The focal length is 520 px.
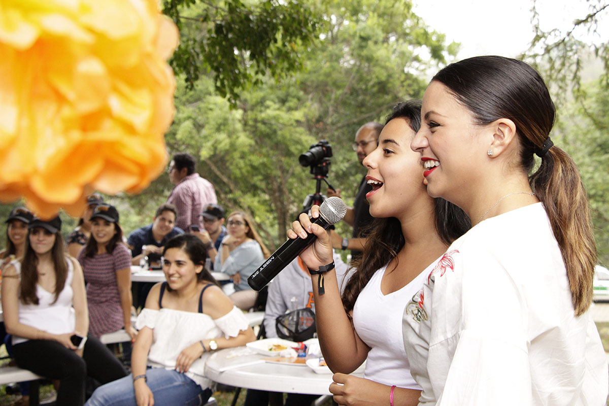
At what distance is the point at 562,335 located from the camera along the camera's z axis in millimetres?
1130

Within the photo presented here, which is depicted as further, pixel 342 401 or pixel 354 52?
pixel 354 52

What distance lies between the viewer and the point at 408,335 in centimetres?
128

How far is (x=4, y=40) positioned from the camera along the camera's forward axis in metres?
0.35

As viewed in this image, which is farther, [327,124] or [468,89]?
[327,124]

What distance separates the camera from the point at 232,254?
6133mm

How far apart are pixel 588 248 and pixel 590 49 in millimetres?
4571

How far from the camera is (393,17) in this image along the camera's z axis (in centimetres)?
1152

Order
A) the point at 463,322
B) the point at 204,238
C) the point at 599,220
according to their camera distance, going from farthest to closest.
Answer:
the point at 599,220, the point at 204,238, the point at 463,322

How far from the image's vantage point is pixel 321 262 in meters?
1.91

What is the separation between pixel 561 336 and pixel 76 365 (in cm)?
387

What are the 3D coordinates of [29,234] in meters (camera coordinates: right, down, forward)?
(-2.25, 0.26, 4.24)

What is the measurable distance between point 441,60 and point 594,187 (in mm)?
4400

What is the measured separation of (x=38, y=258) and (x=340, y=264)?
8.17 ft

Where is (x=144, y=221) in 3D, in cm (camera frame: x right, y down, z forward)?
(-460, 52, 1491)

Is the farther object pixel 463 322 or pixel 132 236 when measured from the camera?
pixel 132 236

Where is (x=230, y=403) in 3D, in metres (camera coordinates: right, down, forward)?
(-0.71, 1.92, 4.98)

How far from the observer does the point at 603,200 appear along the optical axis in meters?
11.0

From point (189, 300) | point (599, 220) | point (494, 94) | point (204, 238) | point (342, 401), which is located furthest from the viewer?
point (599, 220)

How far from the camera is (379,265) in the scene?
2074 mm

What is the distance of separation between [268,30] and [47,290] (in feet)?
10.9

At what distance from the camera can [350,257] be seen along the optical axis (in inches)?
127

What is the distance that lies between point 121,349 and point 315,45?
4657mm
